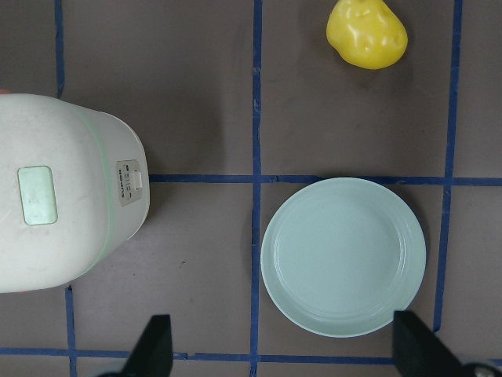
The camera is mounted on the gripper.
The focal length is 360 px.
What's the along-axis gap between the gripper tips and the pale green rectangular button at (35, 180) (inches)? 4.8
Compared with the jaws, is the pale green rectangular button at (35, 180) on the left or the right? left
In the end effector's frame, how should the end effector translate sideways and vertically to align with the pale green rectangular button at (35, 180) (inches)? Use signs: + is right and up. [-7.0, 2.1]
